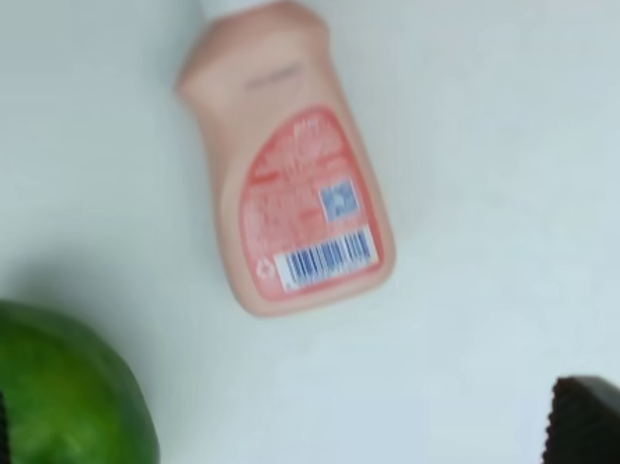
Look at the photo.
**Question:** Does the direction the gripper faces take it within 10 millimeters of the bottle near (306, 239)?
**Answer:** No.

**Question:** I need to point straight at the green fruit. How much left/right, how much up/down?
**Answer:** Left by 51 millimeters, down by 70 millimeters.

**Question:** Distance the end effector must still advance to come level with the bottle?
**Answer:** 122 millimeters.

